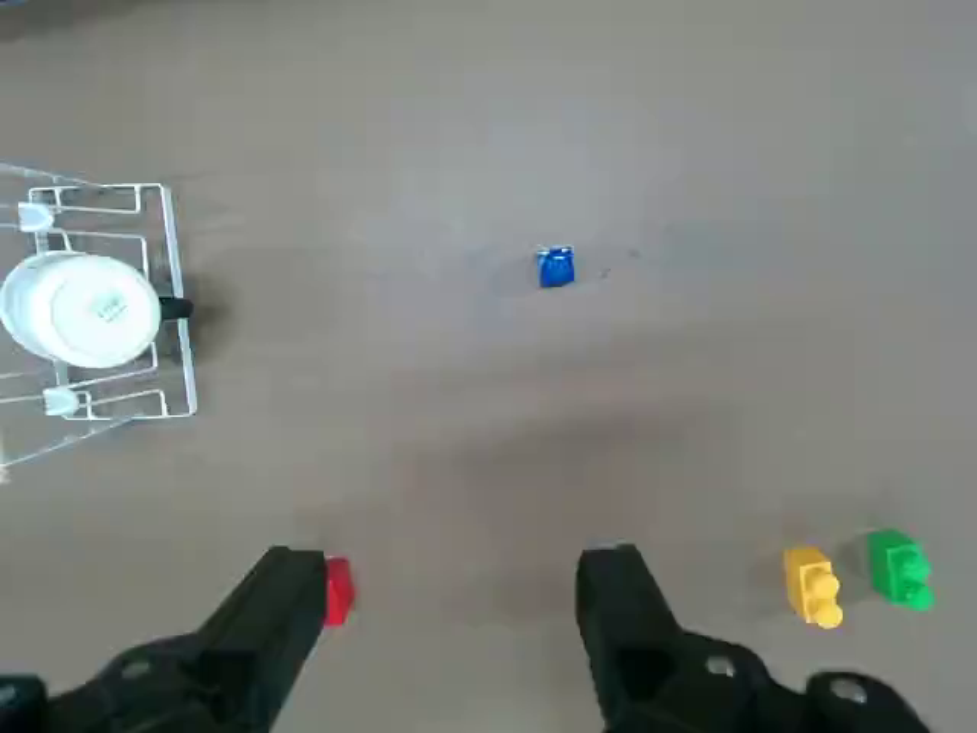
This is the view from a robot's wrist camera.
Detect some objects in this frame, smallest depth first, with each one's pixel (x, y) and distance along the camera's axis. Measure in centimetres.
- white cup: [77, 309]; 44.8 cm
- blue block: [554, 264]; 52.7 cm
- green toy block: [899, 567]; 57.6 cm
- white wire dish rack: [133, 223]; 57.6 cm
- yellow toy block: [812, 587]; 58.4 cm
- red block: [341, 593]; 59.7 cm

